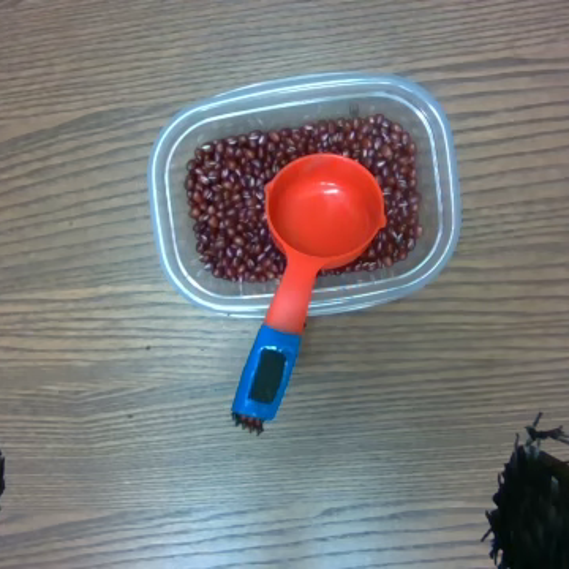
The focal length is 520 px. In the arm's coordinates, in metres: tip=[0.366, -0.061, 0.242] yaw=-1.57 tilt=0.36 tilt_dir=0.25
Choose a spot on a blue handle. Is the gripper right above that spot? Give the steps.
Blue handle: pixel (266, 376)
Where the gripper would land: (288, 325)
Gap right in the image: about -0.010 m
Gap up in the image: about -0.025 m
Image right, in the arm's axes = (cos(yaw), sin(yaw)) = (cos(-1.57), sin(-1.57)) = (0.001, -1.000)
Image up, in the arm's axes = (-sin(yaw), cos(yaw)) = (1.000, 0.001)
Move = gap right * image right + gap up * image up = -0.010 * (0.001, -1.000) + (-0.025) * (1.000, 0.001) = (-0.025, 0.010) m
New position = tip + move = (0.366, -0.061) + (-0.025, 0.010) = (0.341, -0.051) m
Distance to move = sqrt((-0.025)^2 + 0.010^2) = 0.027 m
Lined up (within 0.02 m)? 0.027 >= 0.02, so no
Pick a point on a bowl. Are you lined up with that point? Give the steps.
Bowl: pixel (283, 103)
Where the gripper would land: (288, 325)
Gap right in the image: about -0.005 m
Gap up in the image: about 0.115 m
Image right, in the arm's axes = (cos(yaw), sin(yaw)) = (cos(-1.57), sin(-1.57)) = (0.001, -1.000)
Image up, in the arm's axes = (-sin(yaw), cos(yaw)) = (1.000, 0.001)
Move = gap right * image right + gap up * image up = -0.005 * (0.001, -1.000) + 0.115 * (1.000, 0.001) = (0.115, 0.005) m
New position = tip + move = (0.366, -0.061) + (0.115, 0.005) = (0.481, -0.056) m
Distance to move = sqrt(0.115^2 + 0.005^2) = 0.115 m
Lined up (within 0.02 m)? 0.115 >= 0.02, so no
